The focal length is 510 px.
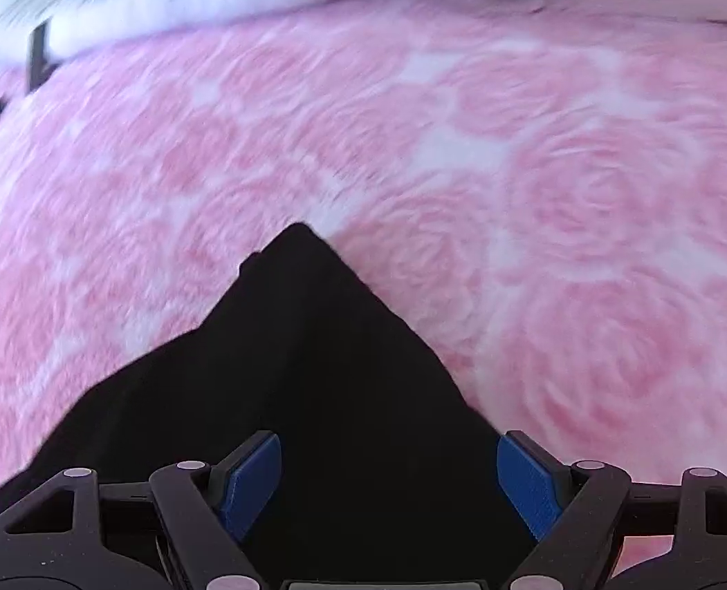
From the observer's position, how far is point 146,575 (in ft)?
0.18

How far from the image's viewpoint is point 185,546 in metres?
0.07

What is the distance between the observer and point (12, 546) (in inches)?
2.21

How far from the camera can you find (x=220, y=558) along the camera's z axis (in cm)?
6.3

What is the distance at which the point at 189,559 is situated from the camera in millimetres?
62

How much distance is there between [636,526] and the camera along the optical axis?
0.08 metres

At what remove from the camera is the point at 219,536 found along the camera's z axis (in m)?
0.07
